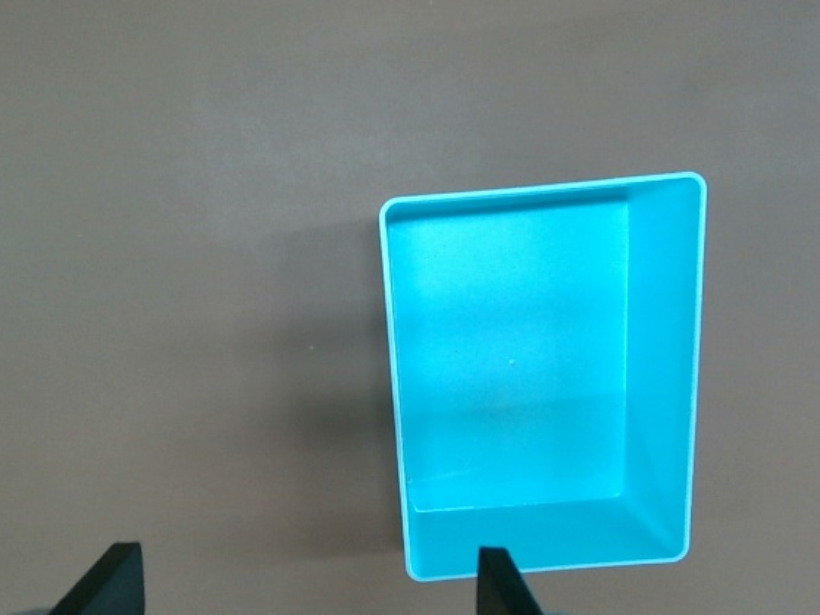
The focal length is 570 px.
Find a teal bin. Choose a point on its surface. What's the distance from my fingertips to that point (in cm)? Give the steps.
Where the fingertips would meet: pixel (315, 561), depth ≈ 16.4 cm
Teal bin: pixel (544, 304), depth ≈ 53.2 cm
Ahead = object depth - fingertip depth = 53.2 - 16.4 = 36.8 cm
Right of the fingertips ≈ 19.0 cm
Down from the fingertips ≈ -10.7 cm
Straight-line distance = sqrt(ahead^2 + right^2 + down^2) = sqrt(36.8^2 + 19.0^2 + (-10.7)^2) = 42.8 cm
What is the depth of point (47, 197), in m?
0.519
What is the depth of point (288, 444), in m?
0.567
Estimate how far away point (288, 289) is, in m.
0.534
